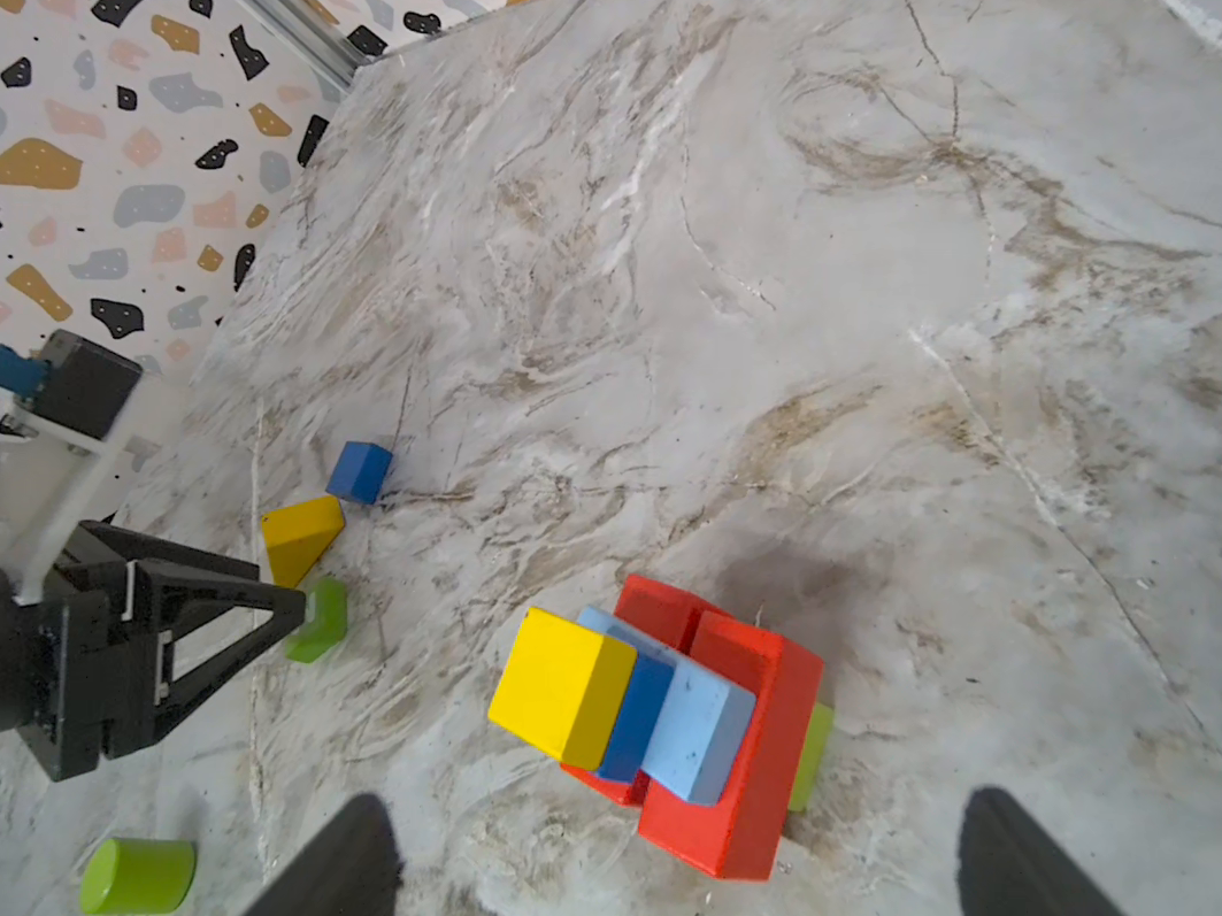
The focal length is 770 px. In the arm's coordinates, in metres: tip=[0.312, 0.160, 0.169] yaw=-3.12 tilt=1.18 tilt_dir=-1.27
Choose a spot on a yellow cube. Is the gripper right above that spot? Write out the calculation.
Yellow cube: pixel (568, 671)
Where the gripper would land: (999, 910)
Offset right in the image ≈ -0.072 m
Offset up in the image ≈ 0.047 m
Image right, in the arm's axes = (cos(yaw), sin(yaw)) = (cos(-3.12), sin(-3.12)) = (-1.000, -0.022)
Image up, in the arm's axes = (-sin(yaw), cos(yaw)) = (0.022, -1.000)
Move = offset right · image right + offset up · image up = -0.072 · (-1.000, -0.022) + 0.047 · (0.022, -1.000) = (0.073, -0.045) m
Goal = tip + move = (0.312, 0.160) + (0.073, -0.045) = (0.385, 0.115) m
Distance to move = √(0.073² + (-0.045)²) = 0.086 m
Lined up (within 0.02 m)? 0.086 ≥ 0.02, so no
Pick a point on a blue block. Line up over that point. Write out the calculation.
Blue block: pixel (361, 470)
Where the gripper would land: (999, 910)
Offset right in the image ≈ -0.295 m
Offset up in the image ≈ 0.206 m
Image right, in the arm's axes = (cos(yaw), sin(yaw)) = (cos(-3.12), sin(-3.12)) = (-1.000, -0.022)
Image up, in the arm's axes = (-sin(yaw), cos(yaw)) = (0.022, -1.000)
Move = offset right · image right + offset up · image up = -0.295 · (-1.000, -0.022) + 0.206 · (0.022, -1.000) = (0.300, -0.200) m
Goal = tip + move = (0.312, 0.160) + (0.300, -0.200) = (0.612, -0.040) m
Distance to move = √(0.300² + (-0.200)²) = 0.361 m
Lined up already (within 0.02 m)? 0.361 ≥ 0.02, so no
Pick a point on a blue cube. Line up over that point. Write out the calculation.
Blue cube: pixel (706, 715)
Where the gripper would land: (999, 910)
Offset right in the image ≈ -0.050 m
Offset up in the image ≈ 0.039 m
Image right, in the arm's axes = (cos(yaw), sin(yaw)) = (cos(-3.12), sin(-3.12)) = (-1.000, -0.022)
Image up, in the arm's axes = (-sin(yaw), cos(yaw)) = (0.022, -1.000)
Move = offset right · image right + offset up · image up = -0.050 · (-1.000, -0.022) + 0.039 · (0.022, -1.000) = (0.051, -0.038) m
Goal = tip + move = (0.312, 0.160) + (0.051, -0.038) = (0.363, 0.122) m
Distance to move = √(0.051² + (-0.038)²) = 0.064 m
Lined up already (within 0.02 m)? 0.064 ≥ 0.02, so no
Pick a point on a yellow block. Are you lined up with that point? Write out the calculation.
Yellow block: pixel (299, 528)
Where the gripper would land: (999, 910)
Offset right in the image ≈ -0.338 m
Offset up in the image ≈ 0.184 m
Image right, in the arm's axes = (cos(yaw), sin(yaw)) = (cos(-3.12), sin(-3.12)) = (-1.000, -0.022)
Image up, in the arm's axes = (-sin(yaw), cos(yaw)) = (0.022, -1.000)
Move = offset right · image right + offset up · image up = -0.338 · (-1.000, -0.022) + 0.184 · (0.022, -1.000) = (0.342, -0.177) m
Goal = tip + move = (0.312, 0.160) + (0.342, -0.177) = (0.654, -0.017) m
Distance to move = √(0.342² + (-0.177)²) = 0.385 m
Lined up (within 0.02 m)? 0.385 ≥ 0.02, so no
